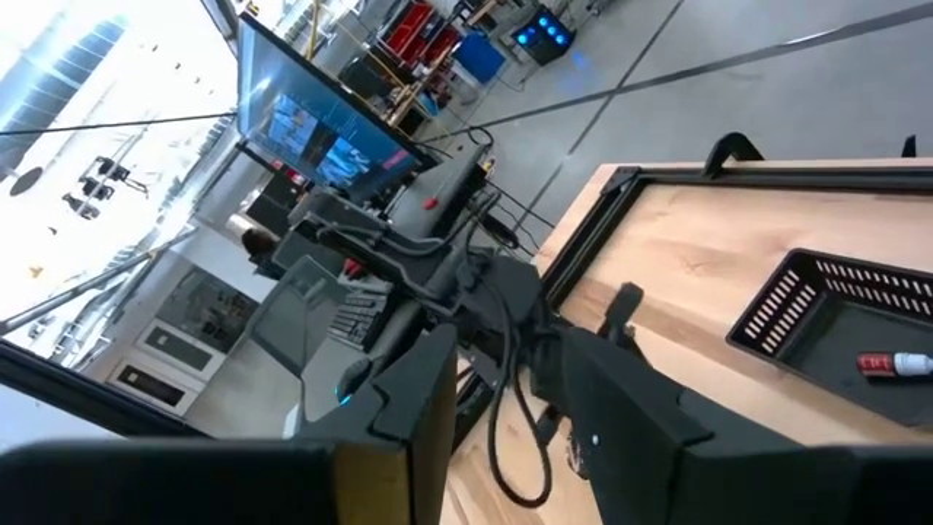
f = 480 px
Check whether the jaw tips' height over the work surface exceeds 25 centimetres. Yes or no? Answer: yes
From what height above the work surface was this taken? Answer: 45.0 centimetres
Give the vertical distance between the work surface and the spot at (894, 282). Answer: 4.4 centimetres
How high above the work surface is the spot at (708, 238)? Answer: 0.0 centimetres
